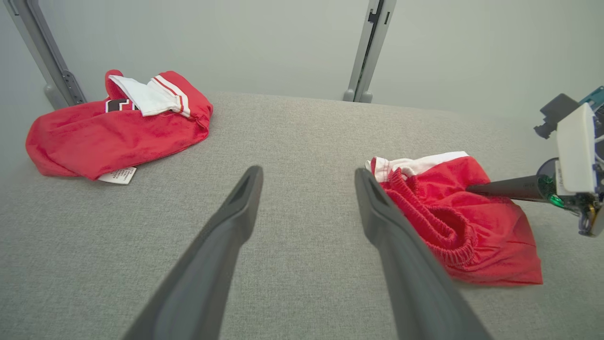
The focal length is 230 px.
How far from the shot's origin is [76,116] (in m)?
0.298

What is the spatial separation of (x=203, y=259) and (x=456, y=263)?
8.56 inches

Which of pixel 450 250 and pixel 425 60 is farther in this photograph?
pixel 425 60

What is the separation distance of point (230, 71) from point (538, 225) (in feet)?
2.770

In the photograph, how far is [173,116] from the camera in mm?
321

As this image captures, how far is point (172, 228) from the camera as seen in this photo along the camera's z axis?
23.4 centimetres

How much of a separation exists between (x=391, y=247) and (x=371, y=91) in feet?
2.902

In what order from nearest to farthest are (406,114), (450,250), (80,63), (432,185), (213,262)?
(213,262), (450,250), (432,185), (406,114), (80,63)

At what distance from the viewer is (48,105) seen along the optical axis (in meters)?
0.635

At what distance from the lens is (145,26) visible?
0.677m

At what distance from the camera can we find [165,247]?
0.725 feet

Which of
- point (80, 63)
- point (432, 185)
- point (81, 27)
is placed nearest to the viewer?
point (432, 185)

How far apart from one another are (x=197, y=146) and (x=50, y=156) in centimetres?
17.6

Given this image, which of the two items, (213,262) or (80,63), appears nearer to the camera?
(213,262)

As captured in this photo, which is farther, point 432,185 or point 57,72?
point 57,72

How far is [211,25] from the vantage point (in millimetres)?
690

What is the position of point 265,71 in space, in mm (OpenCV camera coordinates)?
(-121, -314, 793)

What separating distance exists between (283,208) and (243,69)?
661 mm

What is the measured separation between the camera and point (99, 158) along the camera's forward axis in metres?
0.258

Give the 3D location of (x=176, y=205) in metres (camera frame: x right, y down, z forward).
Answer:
(-0.138, 0.048, 0.253)

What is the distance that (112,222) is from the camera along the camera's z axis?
9.13 inches

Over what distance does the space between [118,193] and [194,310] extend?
273 mm

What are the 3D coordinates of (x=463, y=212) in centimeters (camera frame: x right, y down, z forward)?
(17.7, 5.4, 24.6)
